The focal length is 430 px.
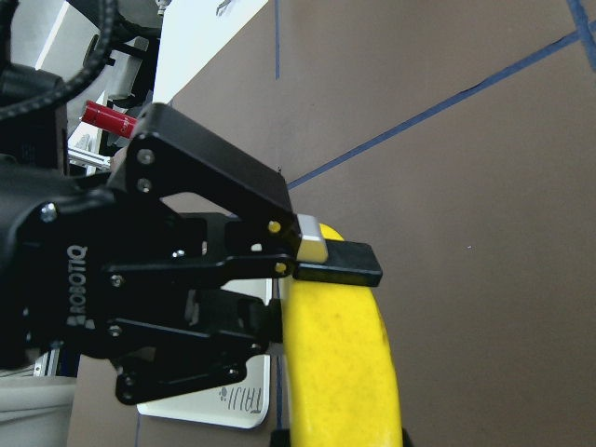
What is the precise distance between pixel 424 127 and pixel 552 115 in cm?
12.7

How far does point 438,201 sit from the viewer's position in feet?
1.39

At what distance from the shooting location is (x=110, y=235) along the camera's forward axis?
0.15m

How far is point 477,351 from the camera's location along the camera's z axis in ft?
1.18

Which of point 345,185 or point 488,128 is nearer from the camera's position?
point 488,128

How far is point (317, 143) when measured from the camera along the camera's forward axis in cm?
58.8

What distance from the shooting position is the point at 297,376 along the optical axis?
137 millimetres

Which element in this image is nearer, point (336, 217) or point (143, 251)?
point (143, 251)

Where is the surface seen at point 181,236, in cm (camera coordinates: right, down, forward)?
(-4.4, 0.5, 16.1)

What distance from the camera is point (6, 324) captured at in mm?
146

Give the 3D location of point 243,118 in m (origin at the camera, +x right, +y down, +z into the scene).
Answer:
(-0.098, -0.182, 0.759)

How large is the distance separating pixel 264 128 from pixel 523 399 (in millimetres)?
521

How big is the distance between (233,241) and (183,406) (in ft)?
1.98

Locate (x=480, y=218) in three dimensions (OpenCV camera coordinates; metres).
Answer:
(0.162, -0.003, 0.387)

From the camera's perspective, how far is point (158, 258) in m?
0.16

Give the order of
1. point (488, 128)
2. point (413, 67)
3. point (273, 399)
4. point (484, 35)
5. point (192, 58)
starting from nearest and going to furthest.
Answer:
point (488, 128)
point (484, 35)
point (413, 67)
point (273, 399)
point (192, 58)

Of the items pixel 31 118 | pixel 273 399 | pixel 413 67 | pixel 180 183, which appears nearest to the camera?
pixel 180 183

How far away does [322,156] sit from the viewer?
0.57 m

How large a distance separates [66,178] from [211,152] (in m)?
0.06

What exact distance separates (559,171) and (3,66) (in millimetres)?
371

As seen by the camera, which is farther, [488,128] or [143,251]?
[488,128]

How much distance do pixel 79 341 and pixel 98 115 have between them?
1209 millimetres

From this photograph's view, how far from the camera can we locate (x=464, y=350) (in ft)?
1.21
